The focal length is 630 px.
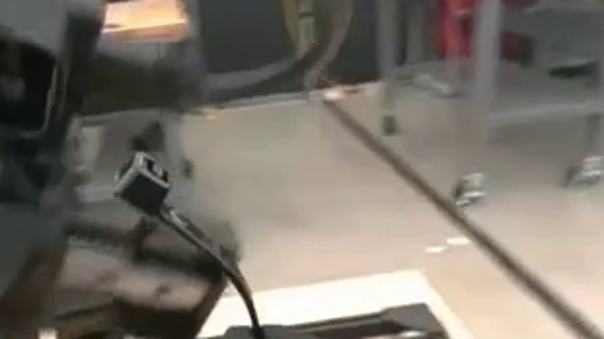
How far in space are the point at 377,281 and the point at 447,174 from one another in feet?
8.761

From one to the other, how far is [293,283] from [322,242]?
0.356 metres

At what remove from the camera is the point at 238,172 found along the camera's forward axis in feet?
11.912

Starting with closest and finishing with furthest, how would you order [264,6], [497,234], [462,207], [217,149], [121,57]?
1. [121,57]
2. [497,234]
3. [462,207]
4. [217,149]
5. [264,6]

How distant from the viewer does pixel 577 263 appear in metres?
2.553

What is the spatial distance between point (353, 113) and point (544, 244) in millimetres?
2044

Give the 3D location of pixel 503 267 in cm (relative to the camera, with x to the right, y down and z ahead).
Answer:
(75.5, 38.4, 253.9)

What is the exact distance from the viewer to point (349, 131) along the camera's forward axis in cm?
416.6

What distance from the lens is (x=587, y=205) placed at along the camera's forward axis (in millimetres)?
3020

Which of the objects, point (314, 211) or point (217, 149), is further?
point (217, 149)

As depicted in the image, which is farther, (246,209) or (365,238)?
(246,209)

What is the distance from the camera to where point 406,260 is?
8.596ft

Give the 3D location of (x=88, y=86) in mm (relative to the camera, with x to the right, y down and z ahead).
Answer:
(-65, -25, 188)

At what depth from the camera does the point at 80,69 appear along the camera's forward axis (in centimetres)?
18.1

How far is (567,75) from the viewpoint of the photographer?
3.625 metres

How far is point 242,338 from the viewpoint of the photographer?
9.6cm

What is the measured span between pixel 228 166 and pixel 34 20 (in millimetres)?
3561

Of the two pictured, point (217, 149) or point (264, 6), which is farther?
point (264, 6)

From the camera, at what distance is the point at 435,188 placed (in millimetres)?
3279

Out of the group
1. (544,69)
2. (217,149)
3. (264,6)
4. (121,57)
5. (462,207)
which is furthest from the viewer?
(264,6)

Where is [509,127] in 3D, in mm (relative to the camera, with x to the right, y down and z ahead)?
(1190, -229, 4007)

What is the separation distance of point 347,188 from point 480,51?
87.1 cm

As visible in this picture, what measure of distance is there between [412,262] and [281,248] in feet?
1.776
